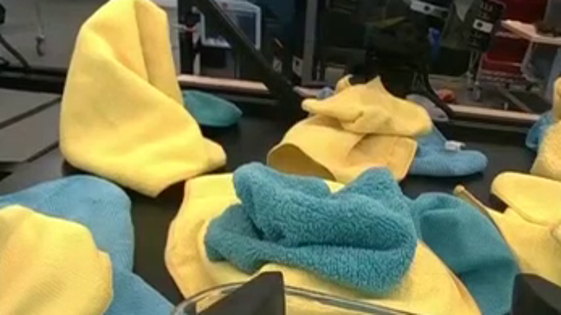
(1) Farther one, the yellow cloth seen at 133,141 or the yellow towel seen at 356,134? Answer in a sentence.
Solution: The farther one is the yellow towel.
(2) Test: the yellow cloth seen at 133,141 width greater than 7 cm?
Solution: Yes
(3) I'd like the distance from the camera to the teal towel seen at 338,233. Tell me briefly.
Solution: About 29.3 cm.
